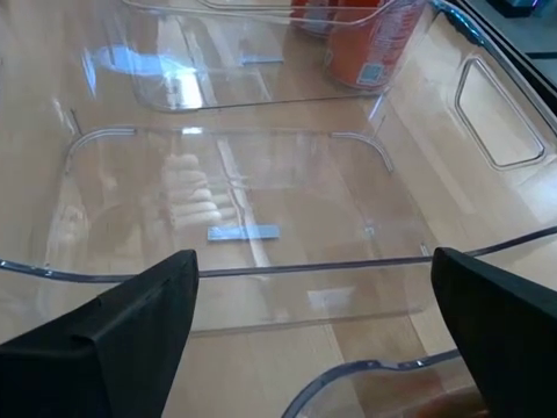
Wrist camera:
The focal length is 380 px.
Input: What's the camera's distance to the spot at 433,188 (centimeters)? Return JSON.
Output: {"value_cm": 28.9}
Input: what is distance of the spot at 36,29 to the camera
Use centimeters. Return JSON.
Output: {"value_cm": 32.4}
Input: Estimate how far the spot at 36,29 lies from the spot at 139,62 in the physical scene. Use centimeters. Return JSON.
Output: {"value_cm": 9.4}
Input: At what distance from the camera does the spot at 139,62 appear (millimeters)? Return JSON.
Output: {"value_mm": 323}
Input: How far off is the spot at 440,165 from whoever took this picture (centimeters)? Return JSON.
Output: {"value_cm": 30.6}
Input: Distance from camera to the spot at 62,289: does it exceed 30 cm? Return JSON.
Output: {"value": false}
